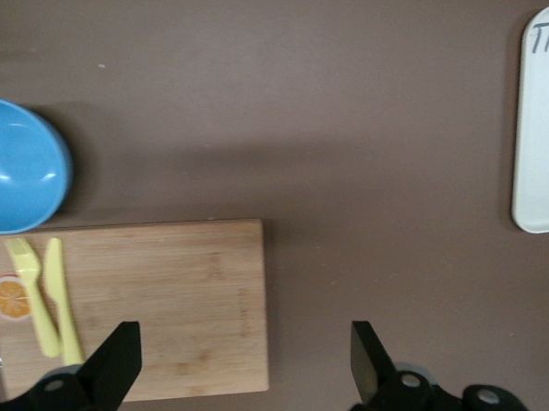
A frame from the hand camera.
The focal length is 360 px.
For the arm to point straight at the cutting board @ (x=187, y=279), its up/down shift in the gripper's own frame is 2.5 inches down.
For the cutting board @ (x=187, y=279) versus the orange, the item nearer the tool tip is the cutting board.
